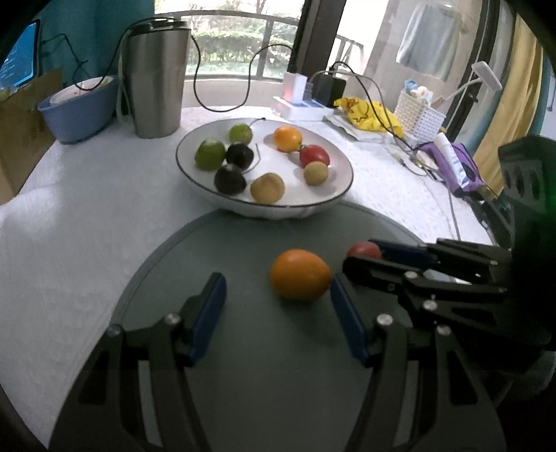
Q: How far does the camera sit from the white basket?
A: Roughly 354 mm
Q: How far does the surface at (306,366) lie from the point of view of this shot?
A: Roughly 105 mm
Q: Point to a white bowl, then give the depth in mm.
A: (264,205), 142 mm
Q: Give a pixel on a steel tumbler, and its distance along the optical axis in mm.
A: (155,76), 178 mm
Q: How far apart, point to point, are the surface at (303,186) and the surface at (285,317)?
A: Roughly 129 mm
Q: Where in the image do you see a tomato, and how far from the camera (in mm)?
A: (365,249), 139 mm
